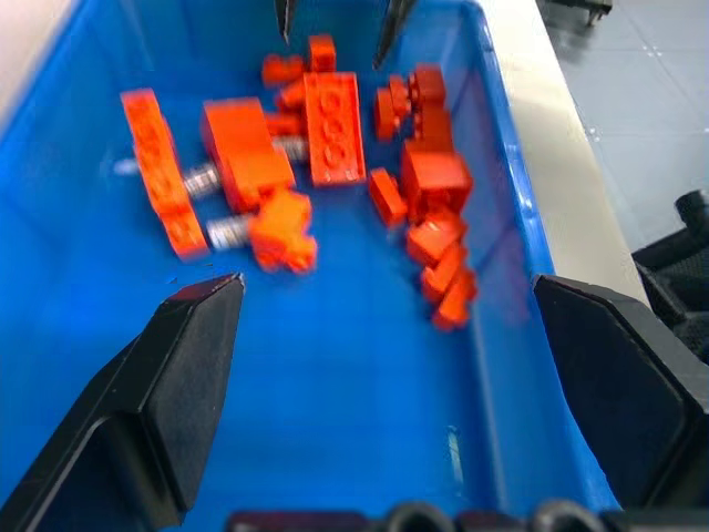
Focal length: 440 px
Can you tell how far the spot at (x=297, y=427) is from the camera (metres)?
0.181 m
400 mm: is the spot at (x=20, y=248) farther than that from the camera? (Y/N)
N
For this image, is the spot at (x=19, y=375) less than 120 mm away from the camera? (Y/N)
N
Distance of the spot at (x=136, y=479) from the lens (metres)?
0.062 m
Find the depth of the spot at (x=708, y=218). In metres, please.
0.536 m
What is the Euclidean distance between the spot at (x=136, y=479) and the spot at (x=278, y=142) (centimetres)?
21.0 cm
